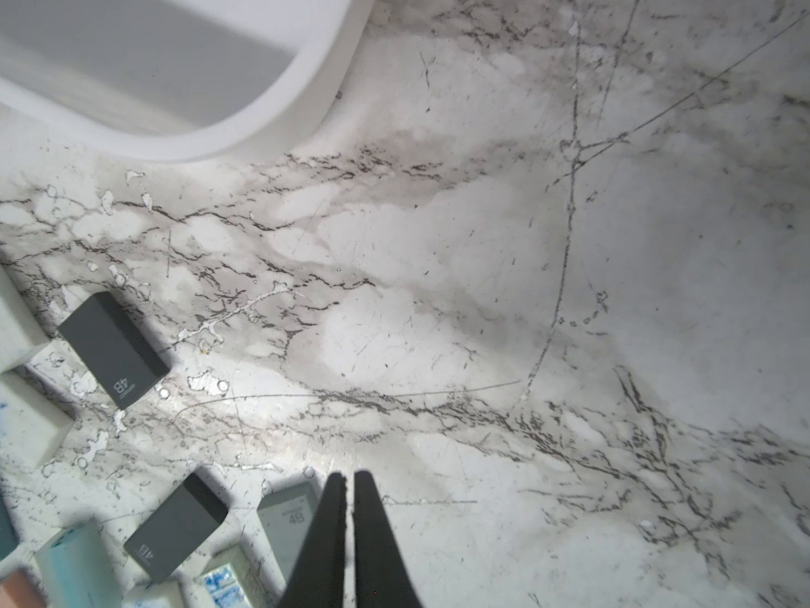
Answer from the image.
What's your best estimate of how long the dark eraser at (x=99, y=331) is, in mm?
about 45 mm
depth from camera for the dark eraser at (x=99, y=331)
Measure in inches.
about 6.2 in
